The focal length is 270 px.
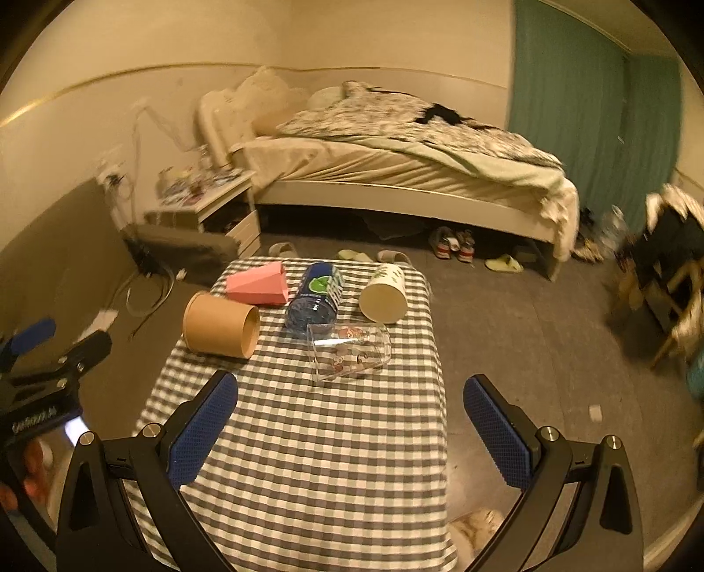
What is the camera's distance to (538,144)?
2.04 metres

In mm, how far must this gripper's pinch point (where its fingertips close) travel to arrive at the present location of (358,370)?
229

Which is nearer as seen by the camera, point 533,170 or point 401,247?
point 533,170

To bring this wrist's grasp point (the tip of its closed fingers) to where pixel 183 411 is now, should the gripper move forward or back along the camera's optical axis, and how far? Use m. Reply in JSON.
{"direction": "back", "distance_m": 0.055}

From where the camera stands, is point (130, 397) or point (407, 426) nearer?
point (407, 426)

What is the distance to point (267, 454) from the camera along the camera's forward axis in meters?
0.26

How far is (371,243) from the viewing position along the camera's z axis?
1563mm

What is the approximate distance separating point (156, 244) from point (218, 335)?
741 mm

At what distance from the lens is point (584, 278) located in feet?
4.53

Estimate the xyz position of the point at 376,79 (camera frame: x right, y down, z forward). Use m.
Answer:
(0.237, -2.085, 2.001)

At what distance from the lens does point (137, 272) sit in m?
0.84

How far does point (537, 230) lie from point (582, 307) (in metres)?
0.55

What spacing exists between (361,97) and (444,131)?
626 millimetres

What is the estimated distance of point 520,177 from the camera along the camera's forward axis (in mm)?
1026

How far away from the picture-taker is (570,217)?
3.444 feet

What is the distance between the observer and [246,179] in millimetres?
1196

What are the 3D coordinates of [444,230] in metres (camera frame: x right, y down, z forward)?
(0.526, -0.369, 1.456)

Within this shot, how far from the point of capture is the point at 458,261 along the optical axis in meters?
1.45

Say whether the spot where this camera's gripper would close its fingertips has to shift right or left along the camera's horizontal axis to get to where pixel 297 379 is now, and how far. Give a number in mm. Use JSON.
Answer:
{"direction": "left", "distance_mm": 73}

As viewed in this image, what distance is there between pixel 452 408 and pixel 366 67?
2.81 metres

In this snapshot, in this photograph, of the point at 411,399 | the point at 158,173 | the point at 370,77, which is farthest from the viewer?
the point at 370,77

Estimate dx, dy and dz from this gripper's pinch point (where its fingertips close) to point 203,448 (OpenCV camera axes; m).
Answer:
(-0.054, 0.017, -0.055)

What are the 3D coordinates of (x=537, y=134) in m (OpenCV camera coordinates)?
(1.936, -1.689, 1.974)

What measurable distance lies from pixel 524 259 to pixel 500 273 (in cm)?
27.0

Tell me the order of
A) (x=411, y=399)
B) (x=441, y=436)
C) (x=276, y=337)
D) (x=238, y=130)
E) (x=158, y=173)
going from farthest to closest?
(x=238, y=130) > (x=158, y=173) > (x=276, y=337) > (x=411, y=399) > (x=441, y=436)

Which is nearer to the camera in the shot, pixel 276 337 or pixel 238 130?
pixel 276 337

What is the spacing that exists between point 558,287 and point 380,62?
2.44 m
